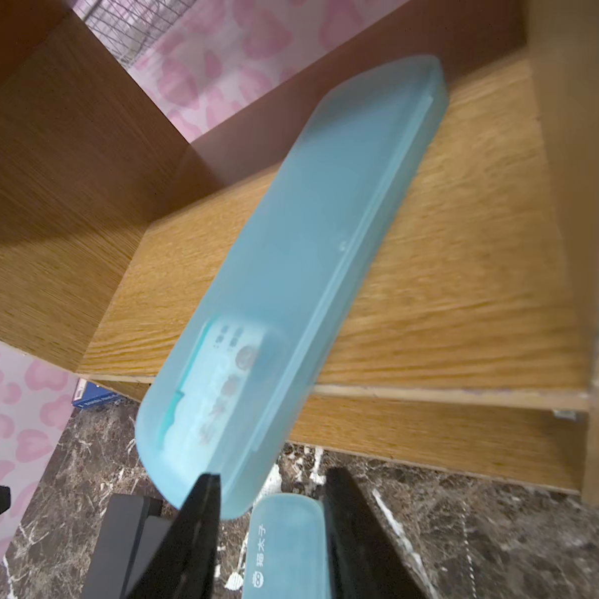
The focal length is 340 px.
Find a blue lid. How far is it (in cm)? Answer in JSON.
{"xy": [224, 400], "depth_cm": 12.9}
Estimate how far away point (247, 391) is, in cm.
12.5
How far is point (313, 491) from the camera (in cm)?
28.6
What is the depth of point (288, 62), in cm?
47.1
